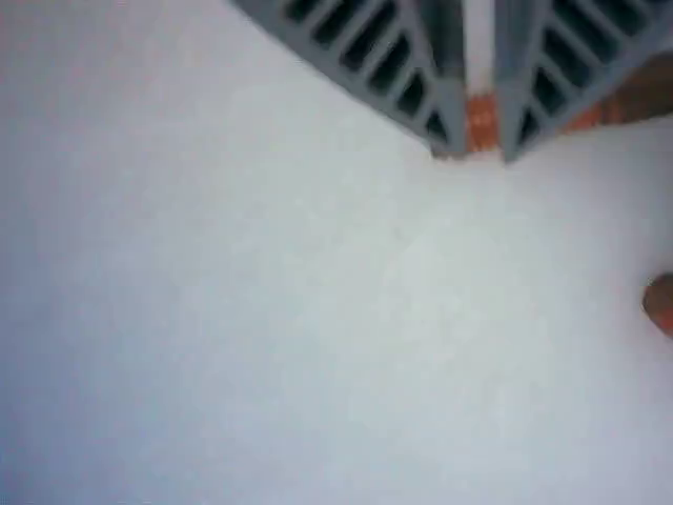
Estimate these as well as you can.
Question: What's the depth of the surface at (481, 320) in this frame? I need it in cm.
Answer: It's roughly 17.3 cm from the lens.

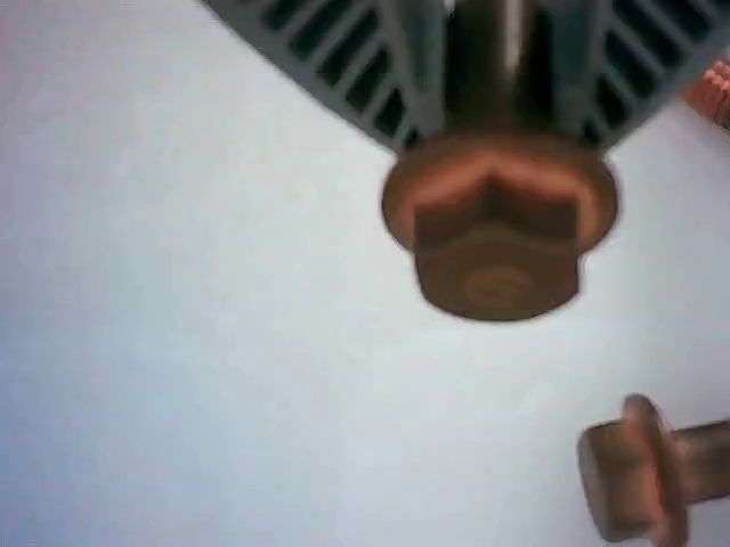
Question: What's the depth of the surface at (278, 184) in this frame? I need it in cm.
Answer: It's roughly 17.8 cm from the lens.

